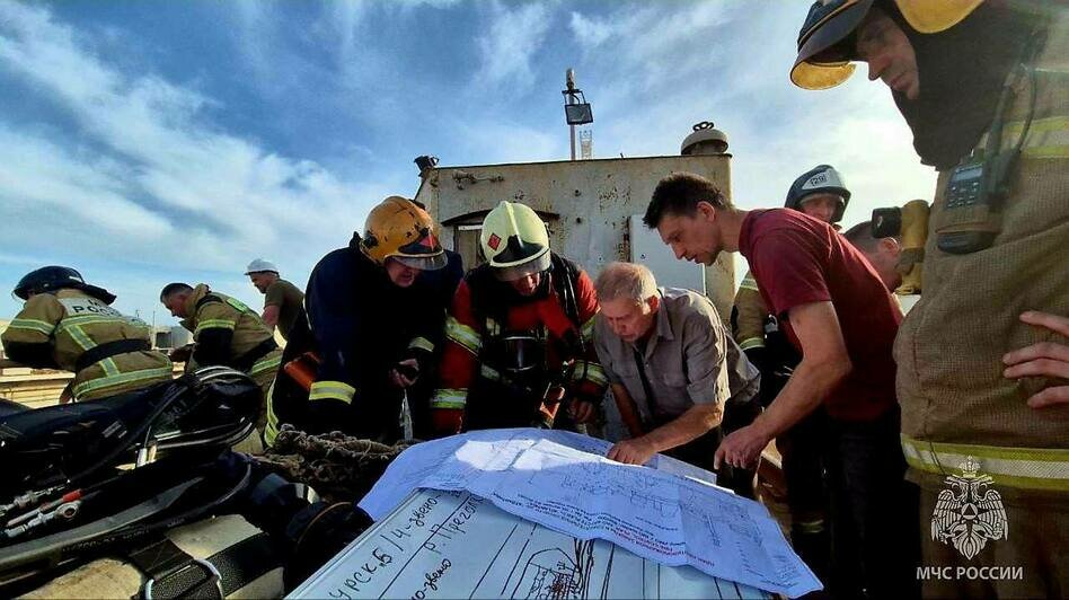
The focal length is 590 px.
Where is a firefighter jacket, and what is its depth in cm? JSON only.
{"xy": [360, 345], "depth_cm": 151.5}
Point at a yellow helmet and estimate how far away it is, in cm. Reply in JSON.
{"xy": [402, 236], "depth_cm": 170.4}
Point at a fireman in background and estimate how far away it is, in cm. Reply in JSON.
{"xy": [779, 368], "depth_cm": 218.3}
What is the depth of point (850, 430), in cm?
131.8
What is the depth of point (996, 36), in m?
0.88
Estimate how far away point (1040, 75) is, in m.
0.83
